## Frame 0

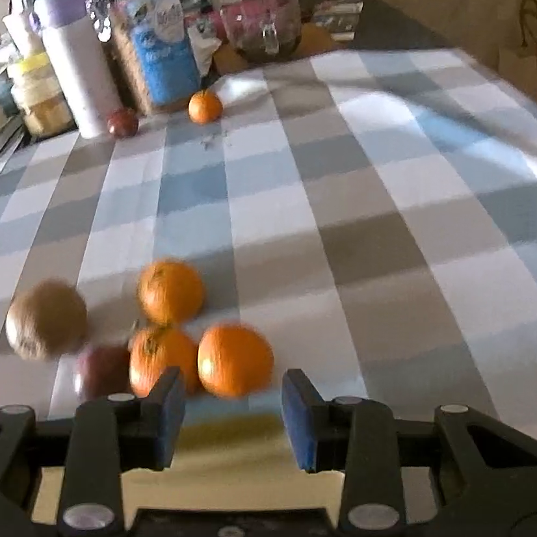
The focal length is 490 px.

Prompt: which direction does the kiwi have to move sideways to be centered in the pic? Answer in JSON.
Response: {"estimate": "right"}

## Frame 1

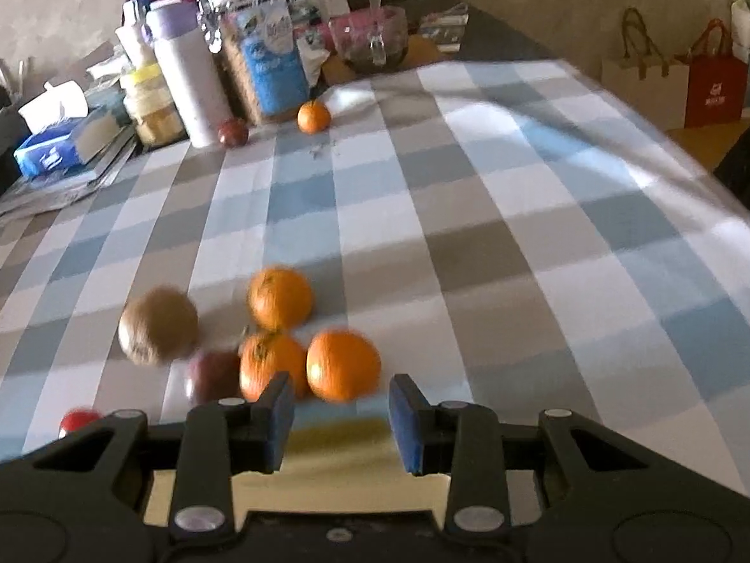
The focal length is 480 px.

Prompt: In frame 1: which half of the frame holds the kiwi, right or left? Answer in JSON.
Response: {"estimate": "left"}

